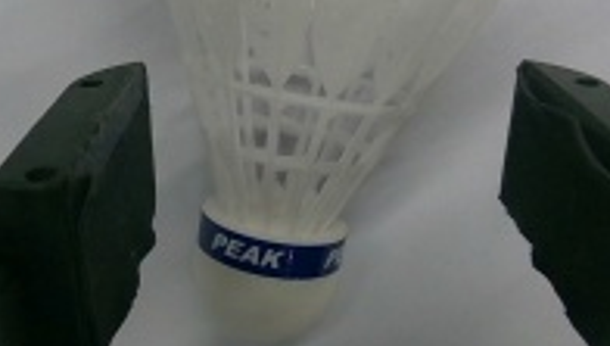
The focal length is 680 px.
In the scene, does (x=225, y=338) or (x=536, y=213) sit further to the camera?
(x=225, y=338)

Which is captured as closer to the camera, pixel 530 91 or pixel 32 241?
pixel 32 241

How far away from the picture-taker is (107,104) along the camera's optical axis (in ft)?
0.30

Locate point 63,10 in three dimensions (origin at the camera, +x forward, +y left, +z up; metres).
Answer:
(0.131, 0.048, 0.032)

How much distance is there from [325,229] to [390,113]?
2.8 cm

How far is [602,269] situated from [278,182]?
0.05 meters

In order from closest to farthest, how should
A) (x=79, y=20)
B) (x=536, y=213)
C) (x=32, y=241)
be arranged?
1. (x=32, y=241)
2. (x=536, y=213)
3. (x=79, y=20)

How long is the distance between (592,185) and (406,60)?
2.8cm

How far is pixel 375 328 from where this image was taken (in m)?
0.14

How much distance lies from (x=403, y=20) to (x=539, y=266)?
41 mm

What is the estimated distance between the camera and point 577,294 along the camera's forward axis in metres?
0.09

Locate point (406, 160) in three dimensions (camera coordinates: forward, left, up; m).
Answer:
(0.138, -0.020, 0.003)

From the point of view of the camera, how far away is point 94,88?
3.84 inches

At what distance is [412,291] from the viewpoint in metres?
0.14

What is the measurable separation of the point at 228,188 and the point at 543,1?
0.08 m

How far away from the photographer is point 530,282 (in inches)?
5.52

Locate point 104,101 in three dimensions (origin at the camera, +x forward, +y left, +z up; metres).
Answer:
(0.092, 0.028, 0.010)

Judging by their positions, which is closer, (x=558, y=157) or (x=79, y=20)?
(x=558, y=157)

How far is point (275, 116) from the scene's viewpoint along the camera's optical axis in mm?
99

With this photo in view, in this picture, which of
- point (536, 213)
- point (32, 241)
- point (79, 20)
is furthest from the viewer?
point (79, 20)

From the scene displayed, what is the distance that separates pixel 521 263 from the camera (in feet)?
0.46

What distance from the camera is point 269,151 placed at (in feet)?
0.34
